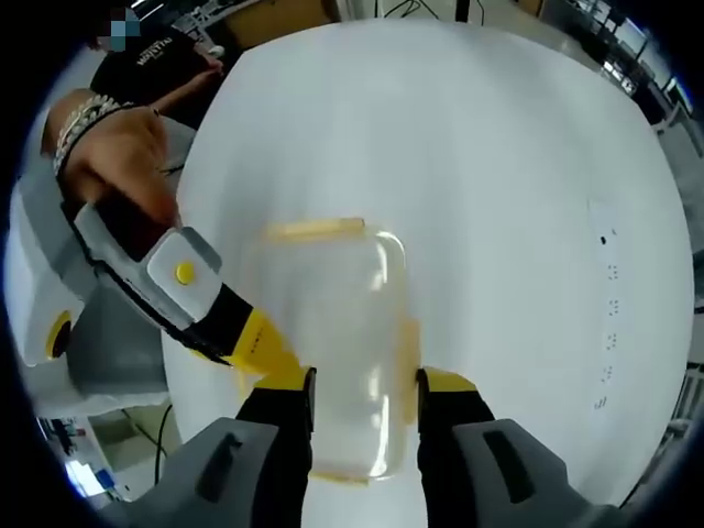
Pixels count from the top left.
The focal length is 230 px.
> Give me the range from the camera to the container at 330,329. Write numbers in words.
twenty centimetres
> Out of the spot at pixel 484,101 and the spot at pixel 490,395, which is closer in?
the spot at pixel 490,395
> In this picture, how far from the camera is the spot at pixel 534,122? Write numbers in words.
nineteen centimetres
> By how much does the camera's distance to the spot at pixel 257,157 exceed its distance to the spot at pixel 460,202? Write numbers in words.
four centimetres
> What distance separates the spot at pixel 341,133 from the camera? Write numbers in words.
twenty-three centimetres
